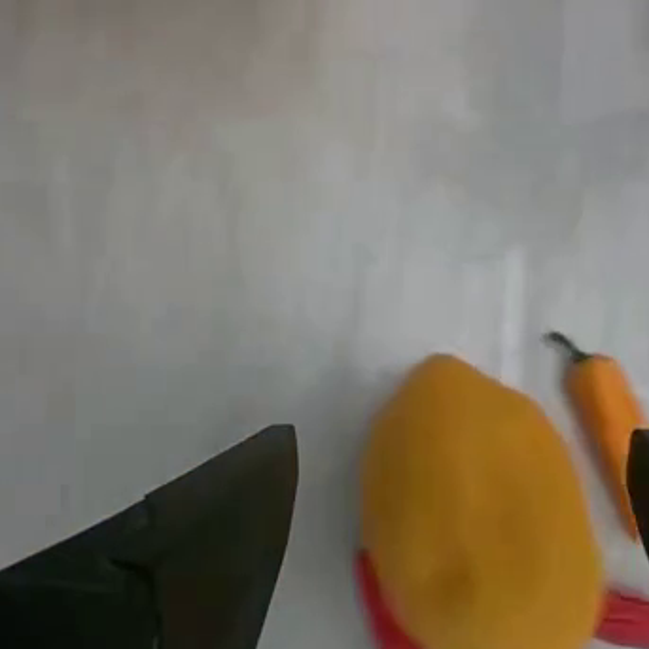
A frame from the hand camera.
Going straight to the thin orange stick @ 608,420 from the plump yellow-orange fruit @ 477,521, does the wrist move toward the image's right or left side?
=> Right
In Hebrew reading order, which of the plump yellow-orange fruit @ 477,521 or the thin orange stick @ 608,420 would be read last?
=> The plump yellow-orange fruit
